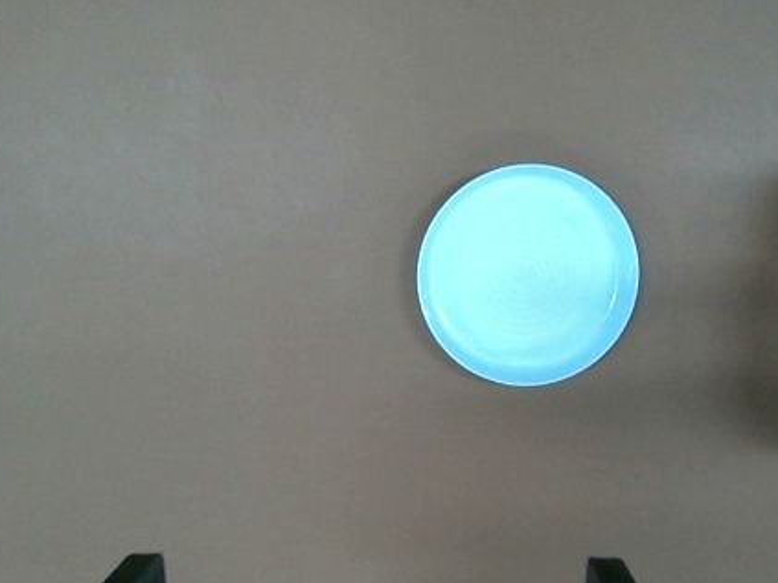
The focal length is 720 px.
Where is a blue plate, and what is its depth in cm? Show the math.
Location: (530, 254)
Edge pixels: (418, 274), (639, 274)
Size in pixels = 639 - 418 = 221 px
Real size ~ 18.7 cm
Distance = focal length * real size / size in pixels = 720 * 18.7 / 221 = 60.9 cm
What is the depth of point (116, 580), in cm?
13.7
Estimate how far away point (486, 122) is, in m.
0.594
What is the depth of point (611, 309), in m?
0.610
